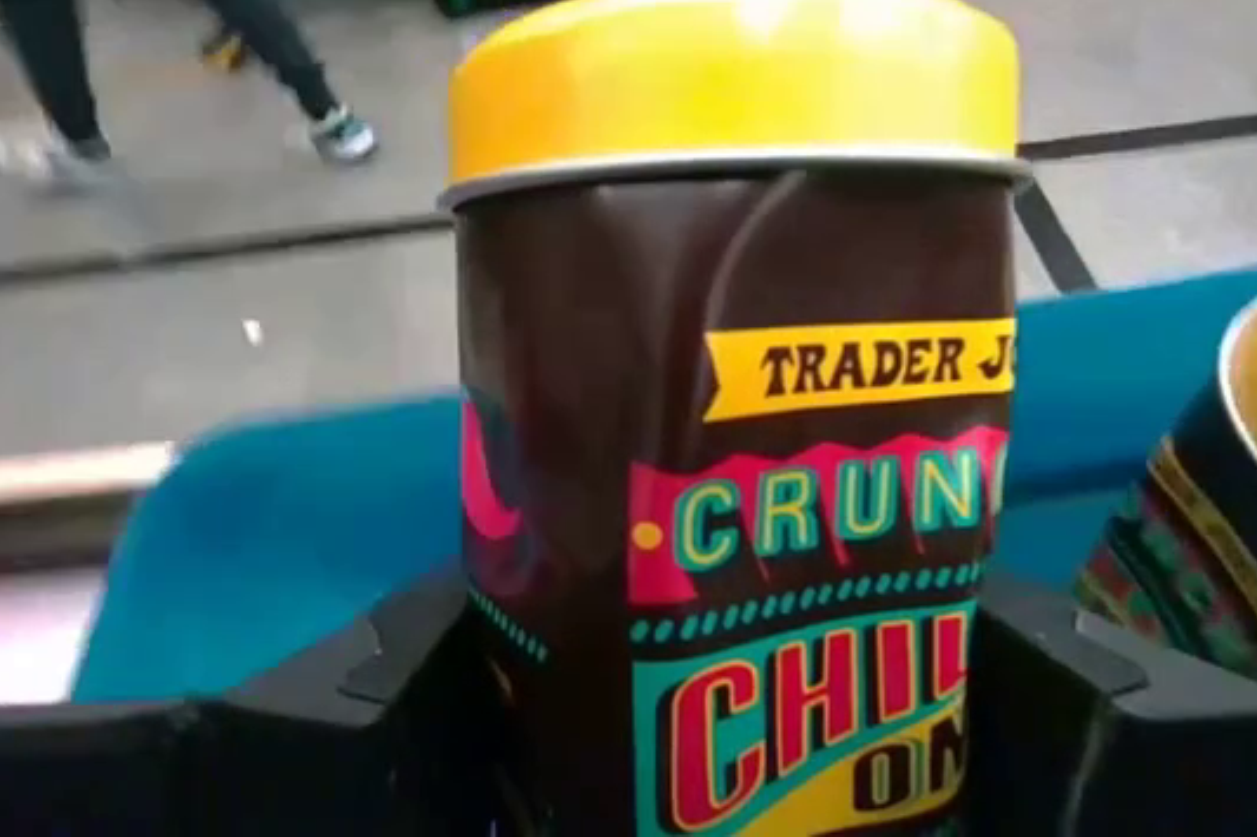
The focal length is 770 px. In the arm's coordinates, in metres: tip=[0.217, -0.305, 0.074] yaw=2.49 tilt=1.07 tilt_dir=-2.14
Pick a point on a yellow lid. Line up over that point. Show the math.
Yellow lid: pixel (736, 83)
Spot straight below the gripper: (711, 544)
Gap right in the picture ≈ 0.007 m
Gap up in the picture ≈ -0.001 m
Picture right, in the arm's axes = (cos(yaw), sin(yaw)) = (cos(2.49), sin(2.49)) = (-0.795, 0.606)
Picture up, in the arm's axes = (-sin(yaw), cos(yaw)) = (-0.606, -0.795)
Move = gap right * picture right + gap up * picture up = 0.007 * (-0.795, 0.606) + (-0.001) * (-0.606, -0.795) = (-0.005, 0.005) m
Target = tip + move = (0.217, -0.305) + (-0.005, 0.005) = (0.212, -0.300) m
Length of the move = sqrt((-0.005)^2 + 0.005^2) = 0.007 m
Lined up before the move (within 0.02 m)? 0.007 < 0.02, so yes
